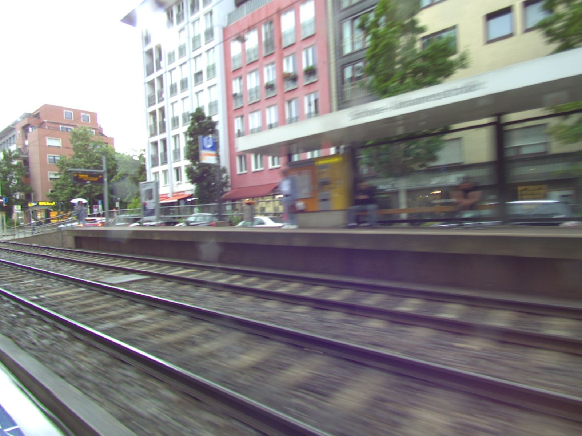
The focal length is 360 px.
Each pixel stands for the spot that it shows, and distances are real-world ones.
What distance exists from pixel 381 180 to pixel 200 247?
6.50 metres

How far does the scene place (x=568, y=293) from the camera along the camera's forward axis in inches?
247

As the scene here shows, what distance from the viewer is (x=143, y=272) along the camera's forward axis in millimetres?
9467

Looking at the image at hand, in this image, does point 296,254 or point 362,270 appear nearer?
point 362,270

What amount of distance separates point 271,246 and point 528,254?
6079mm

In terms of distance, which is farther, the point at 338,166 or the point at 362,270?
the point at 338,166

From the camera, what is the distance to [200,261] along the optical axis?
1183cm

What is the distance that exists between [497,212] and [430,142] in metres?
7.86

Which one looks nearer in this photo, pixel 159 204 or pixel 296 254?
pixel 296 254

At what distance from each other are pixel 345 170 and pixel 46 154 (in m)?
62.7

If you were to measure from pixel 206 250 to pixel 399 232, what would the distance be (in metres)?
7.16

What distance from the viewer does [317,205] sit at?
36.1 ft

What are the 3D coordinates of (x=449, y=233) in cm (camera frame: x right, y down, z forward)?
(287, 27, 680)

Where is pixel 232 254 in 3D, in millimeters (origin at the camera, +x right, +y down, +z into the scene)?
(-1875, 1136, 11496)

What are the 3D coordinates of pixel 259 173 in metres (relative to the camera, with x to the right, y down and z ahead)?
(-2.33, -3.21, 26.75)

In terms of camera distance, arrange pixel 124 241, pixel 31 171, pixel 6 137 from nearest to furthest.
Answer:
1. pixel 124 241
2. pixel 31 171
3. pixel 6 137

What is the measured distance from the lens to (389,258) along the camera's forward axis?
828 centimetres

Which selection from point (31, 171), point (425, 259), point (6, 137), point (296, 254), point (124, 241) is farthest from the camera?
point (6, 137)

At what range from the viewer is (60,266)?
36.0 feet

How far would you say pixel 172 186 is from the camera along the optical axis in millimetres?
33210

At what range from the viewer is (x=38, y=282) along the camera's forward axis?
8.65 metres

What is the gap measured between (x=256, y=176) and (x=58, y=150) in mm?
48342

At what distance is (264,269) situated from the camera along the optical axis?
8.72 meters
